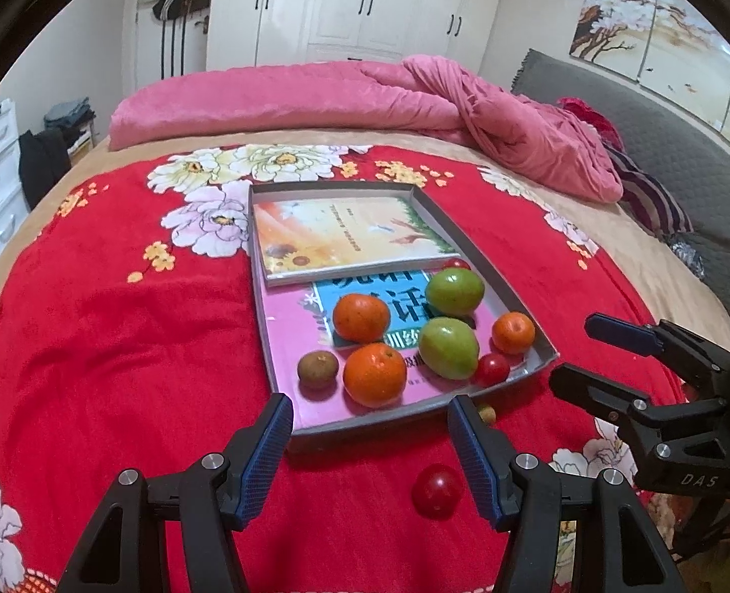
I'd like to know the distance between the gray tray near (511,297) and the red blanket near (128,327).
348 millimeters.

does the gray tray near (511,297) sit closer to the lens than the red blanket near (128,327) does
Write 1 for yes and 0 for no.
0

Looking at this photo, what's the depth of pixel (221,337)?
220 millimeters.

Estimate the camera's range to pixel (139,367).
193 millimeters.

Can you measure pixel (606,390) to pixel (139,367)?
303 millimeters.

How far into the scene is pixel (543,265), counting from the camera?
367 millimeters.

Measure how far pixel (464,515) and pixel (387,233) are from each other.
285 millimeters.

